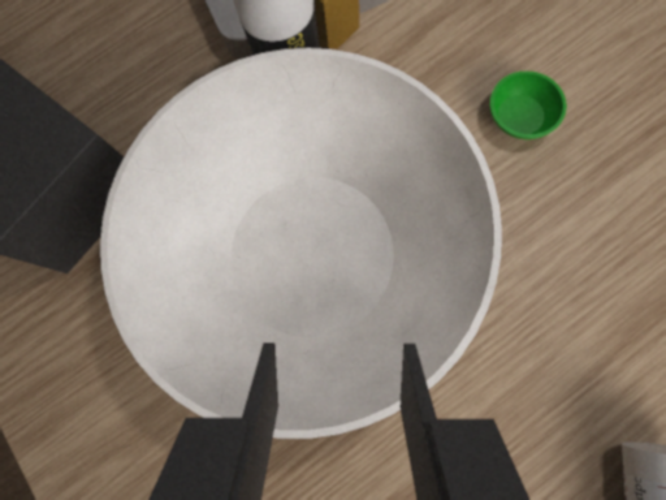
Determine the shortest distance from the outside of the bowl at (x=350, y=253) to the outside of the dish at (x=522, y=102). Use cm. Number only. 7.0
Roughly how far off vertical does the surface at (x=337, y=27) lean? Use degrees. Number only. 0
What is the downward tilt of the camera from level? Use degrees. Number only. 76
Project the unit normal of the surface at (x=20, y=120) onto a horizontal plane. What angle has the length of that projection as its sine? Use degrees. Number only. 0
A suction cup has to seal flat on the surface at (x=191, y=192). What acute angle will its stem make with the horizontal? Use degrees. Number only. 35
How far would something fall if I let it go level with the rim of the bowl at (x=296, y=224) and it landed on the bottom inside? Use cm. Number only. 7.5
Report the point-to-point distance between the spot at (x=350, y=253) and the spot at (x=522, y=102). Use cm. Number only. 17.0
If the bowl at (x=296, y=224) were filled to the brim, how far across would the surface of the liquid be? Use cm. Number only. 21.1
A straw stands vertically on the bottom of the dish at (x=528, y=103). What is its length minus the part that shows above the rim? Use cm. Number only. 1.5
